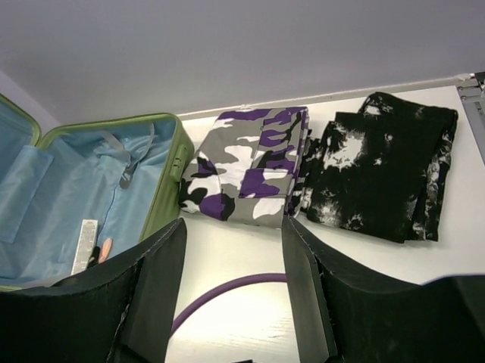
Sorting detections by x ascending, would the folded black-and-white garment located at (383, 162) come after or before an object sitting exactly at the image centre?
after
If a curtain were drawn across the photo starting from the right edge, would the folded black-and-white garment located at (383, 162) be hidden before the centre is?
yes
